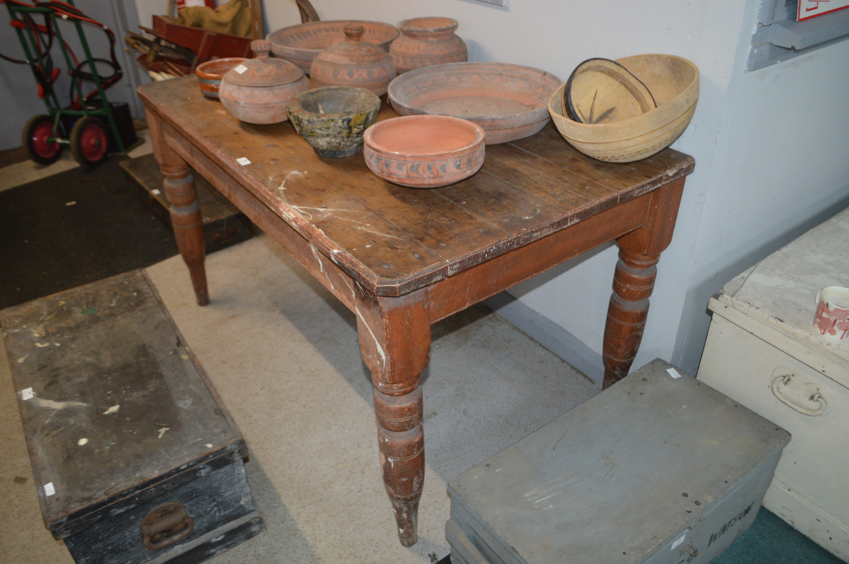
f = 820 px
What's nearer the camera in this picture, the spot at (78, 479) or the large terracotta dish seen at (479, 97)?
the spot at (78, 479)
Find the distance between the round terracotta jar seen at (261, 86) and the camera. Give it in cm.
231 cm
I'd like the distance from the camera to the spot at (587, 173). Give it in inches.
81 in
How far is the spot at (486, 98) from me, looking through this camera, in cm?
246 cm
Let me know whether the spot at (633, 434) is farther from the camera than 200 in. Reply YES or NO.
NO
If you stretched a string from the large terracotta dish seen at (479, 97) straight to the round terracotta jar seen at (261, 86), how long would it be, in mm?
639 mm
